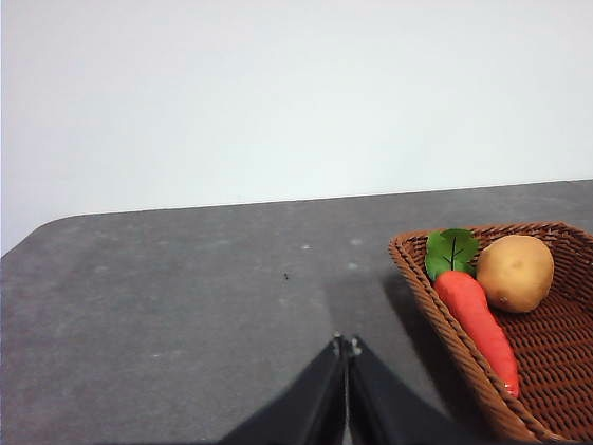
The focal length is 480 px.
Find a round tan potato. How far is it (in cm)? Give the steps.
Pixel: (517, 271)
Edge pixels: (476, 267), (552, 279)
Span in the image = sqrt((552 - 476)^2 + (279 - 267)^2) = 77 px
Physical span: about 6.2 cm
Depth = focal length * physical span / span in the image = 480 * 6.2 / 77 = 38.6 cm
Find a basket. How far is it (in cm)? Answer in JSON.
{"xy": [592, 350], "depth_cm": 36.8}
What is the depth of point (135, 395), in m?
0.347
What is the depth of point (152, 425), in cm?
32.0
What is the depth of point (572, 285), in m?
0.444
